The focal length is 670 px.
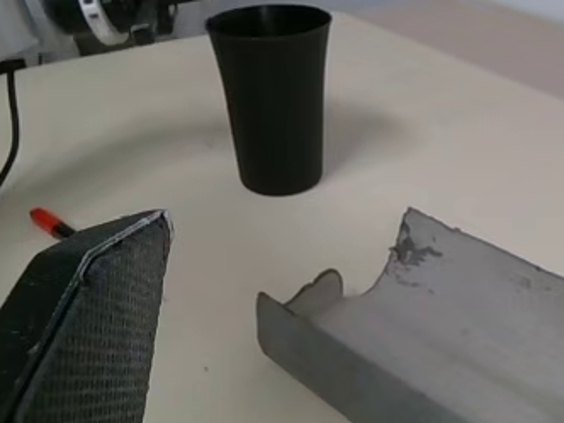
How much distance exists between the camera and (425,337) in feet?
1.072

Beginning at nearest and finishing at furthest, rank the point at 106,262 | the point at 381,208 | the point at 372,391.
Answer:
the point at 106,262, the point at 372,391, the point at 381,208

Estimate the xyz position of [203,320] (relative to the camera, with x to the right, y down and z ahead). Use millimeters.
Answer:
(-40, 56, 355)

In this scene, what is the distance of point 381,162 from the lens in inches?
19.25

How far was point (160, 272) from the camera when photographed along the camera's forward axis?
9.4 centimetres

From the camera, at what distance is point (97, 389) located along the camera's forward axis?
7.5 centimetres

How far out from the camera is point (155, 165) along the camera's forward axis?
0.511 m

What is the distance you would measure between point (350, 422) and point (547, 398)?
8.7 centimetres

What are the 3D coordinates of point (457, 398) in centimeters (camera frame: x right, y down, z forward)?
(7.7, 8.1, 29.1)

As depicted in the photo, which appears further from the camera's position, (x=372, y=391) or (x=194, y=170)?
(x=194, y=170)

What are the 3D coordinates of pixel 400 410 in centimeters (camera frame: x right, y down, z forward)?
(4.6, 7.7, 26.0)

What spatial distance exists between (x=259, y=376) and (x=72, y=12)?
0.249m

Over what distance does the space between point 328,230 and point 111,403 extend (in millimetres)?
344

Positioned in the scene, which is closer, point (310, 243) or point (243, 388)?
point (243, 388)

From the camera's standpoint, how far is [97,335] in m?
0.075

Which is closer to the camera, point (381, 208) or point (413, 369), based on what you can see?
point (413, 369)

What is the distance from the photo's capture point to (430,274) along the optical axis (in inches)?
13.76

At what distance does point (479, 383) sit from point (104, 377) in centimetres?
25.3

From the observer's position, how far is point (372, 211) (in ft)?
1.420

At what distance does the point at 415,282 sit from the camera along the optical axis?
355 millimetres

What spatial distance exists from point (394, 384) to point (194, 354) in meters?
0.113

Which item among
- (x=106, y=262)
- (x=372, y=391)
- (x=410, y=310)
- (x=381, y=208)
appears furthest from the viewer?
(x=381, y=208)

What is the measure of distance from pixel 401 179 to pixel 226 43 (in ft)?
0.502
